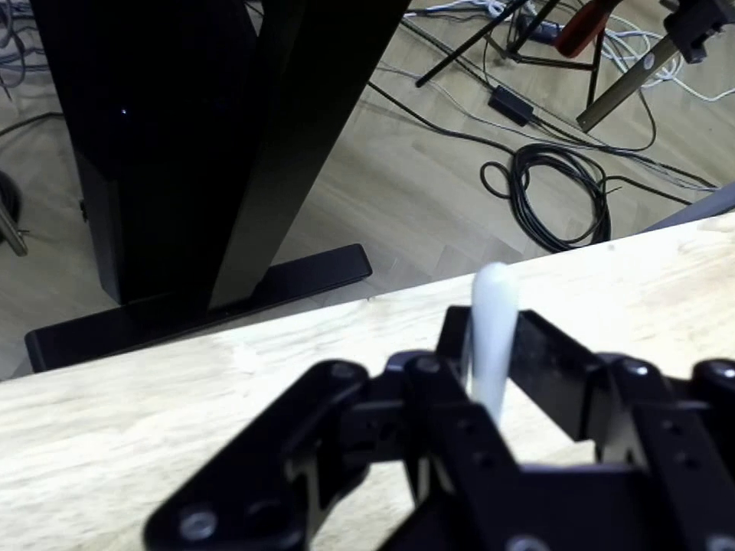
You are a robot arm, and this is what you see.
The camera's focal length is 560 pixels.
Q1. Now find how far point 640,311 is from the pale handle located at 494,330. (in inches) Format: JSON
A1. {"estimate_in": 13.7}

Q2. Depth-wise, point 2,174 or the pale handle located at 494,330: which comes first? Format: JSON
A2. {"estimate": "pale handle located at 494,330"}

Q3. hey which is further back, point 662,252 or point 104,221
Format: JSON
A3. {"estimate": "point 104,221"}

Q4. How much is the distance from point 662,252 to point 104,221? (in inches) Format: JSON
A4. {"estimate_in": 24.0}

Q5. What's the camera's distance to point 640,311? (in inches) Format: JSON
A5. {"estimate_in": 18.0}

